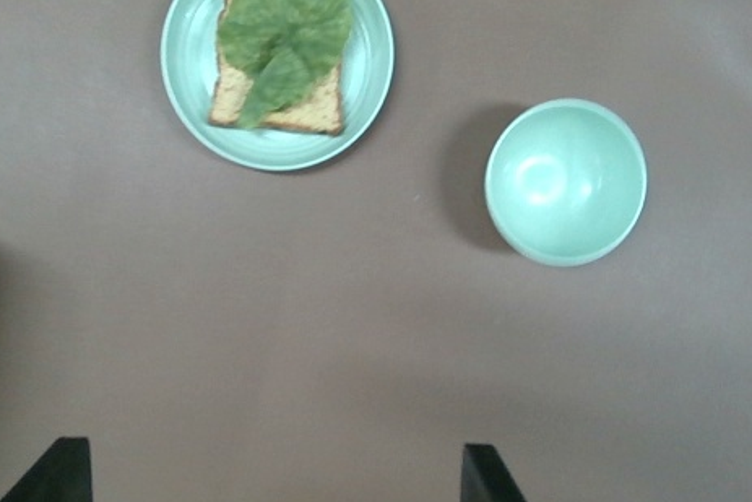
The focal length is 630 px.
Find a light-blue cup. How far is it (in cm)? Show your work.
Pixel: (566, 174)
Opposite edges: (507, 241), (624, 124)
Apparent span = sqrt((624 - 507)**2 + (241 - 124)**2) = 165 px
True span ~ 13.7 cm
Distance from the camera = focal length * true span / apparent span = 630 * 13.7 / 165 = 52.3 cm
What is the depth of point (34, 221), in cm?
56.7
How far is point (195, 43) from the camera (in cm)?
55.1
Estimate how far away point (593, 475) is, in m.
0.590
